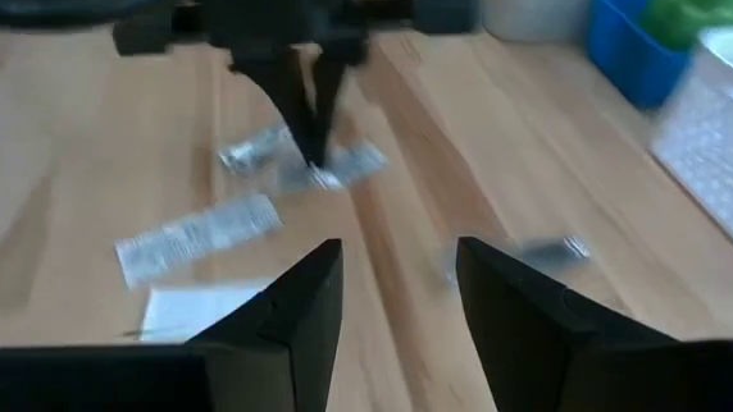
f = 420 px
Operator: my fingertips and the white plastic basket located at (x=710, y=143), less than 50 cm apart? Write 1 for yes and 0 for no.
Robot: 1
